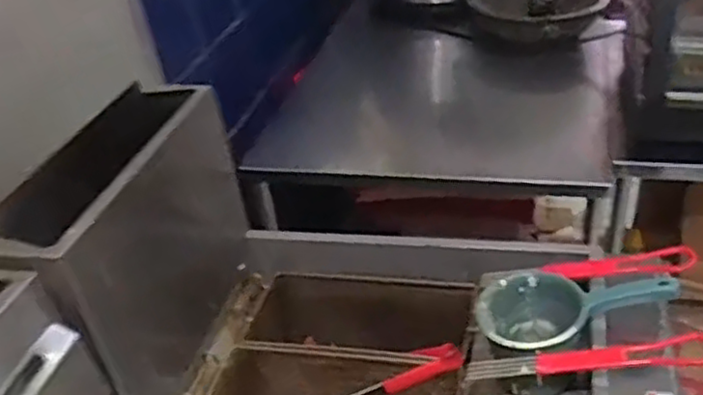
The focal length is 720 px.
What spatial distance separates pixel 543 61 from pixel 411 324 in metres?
1.099

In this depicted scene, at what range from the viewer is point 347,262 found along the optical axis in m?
1.186

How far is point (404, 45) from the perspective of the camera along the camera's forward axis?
223.1 centimetres

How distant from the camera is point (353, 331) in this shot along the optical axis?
1217 mm

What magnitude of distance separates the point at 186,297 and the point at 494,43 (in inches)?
47.62

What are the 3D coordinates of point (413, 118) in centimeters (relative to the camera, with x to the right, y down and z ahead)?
(20.7, -25.7, 237.3)

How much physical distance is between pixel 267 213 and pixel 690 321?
3.376 ft

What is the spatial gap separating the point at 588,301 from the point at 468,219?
4.448 ft

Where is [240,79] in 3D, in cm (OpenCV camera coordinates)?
(-24.5, -26.4, 169.1)

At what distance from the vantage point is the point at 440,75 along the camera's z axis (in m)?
2.244

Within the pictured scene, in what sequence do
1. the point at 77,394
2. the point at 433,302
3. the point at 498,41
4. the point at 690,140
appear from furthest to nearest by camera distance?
1. the point at 498,41
2. the point at 690,140
3. the point at 433,302
4. the point at 77,394

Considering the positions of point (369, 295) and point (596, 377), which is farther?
point (369, 295)

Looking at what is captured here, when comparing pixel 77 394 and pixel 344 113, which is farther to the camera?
pixel 344 113

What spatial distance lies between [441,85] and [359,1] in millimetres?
351

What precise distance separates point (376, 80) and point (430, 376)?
58.44 inches

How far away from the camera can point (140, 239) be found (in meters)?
1.199

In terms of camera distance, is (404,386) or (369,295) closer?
(404,386)

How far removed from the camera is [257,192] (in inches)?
60.45

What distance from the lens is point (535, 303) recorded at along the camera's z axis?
0.976 meters

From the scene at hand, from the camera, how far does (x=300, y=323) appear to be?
4.049 feet

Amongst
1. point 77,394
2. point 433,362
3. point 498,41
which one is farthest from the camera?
point 498,41

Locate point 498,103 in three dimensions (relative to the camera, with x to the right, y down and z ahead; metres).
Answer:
(0.451, -0.285, 2.194)

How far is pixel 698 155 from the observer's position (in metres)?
1.302
